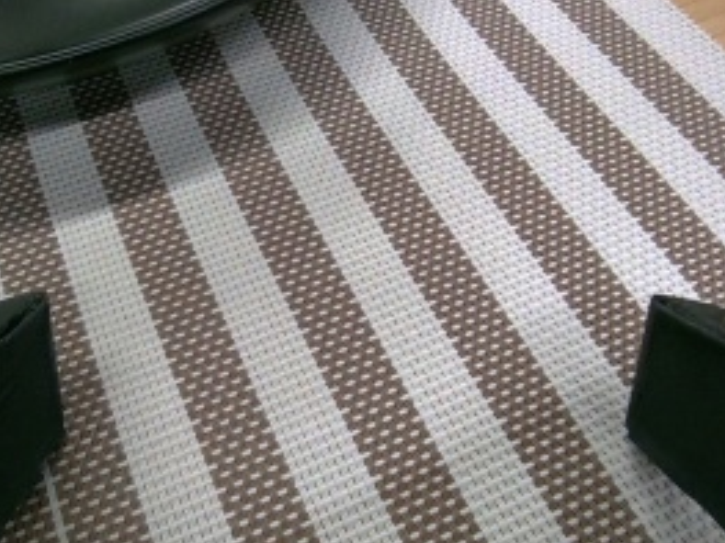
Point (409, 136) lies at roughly 126 mm from the camera.
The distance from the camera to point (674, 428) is 83 mm.
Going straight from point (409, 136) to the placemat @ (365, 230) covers 25 mm.
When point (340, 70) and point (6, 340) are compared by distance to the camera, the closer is point (6, 340).
